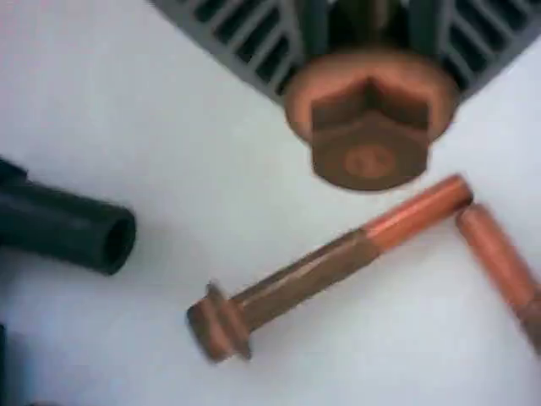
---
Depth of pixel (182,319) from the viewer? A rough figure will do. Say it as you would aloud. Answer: Ten inches
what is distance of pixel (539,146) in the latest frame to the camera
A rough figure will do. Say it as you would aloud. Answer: Nine inches
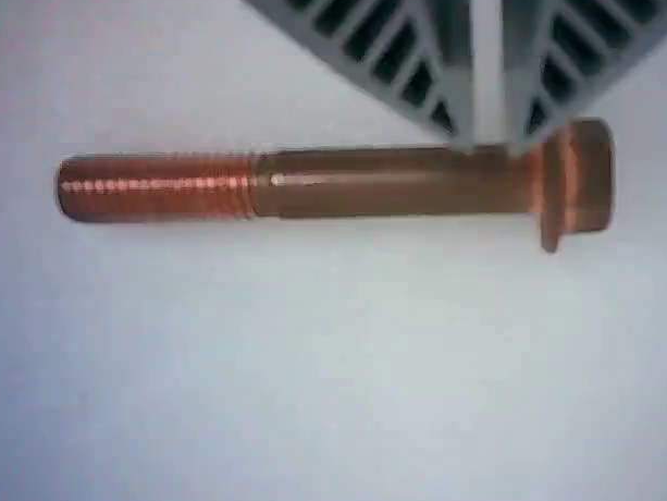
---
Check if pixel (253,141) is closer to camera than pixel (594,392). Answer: Nope
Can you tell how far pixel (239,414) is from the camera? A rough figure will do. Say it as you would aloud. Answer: Six inches
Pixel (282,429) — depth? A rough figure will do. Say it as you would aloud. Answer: Six inches
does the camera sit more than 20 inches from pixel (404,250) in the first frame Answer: Nope
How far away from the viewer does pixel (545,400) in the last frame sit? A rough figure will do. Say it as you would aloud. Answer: Six inches
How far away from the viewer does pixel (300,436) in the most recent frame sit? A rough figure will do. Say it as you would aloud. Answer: Six inches
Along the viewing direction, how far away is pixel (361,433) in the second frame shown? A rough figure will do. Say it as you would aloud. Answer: Six inches
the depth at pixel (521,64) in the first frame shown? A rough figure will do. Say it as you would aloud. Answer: Eight inches
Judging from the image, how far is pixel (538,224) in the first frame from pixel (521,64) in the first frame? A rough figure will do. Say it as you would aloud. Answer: Four inches
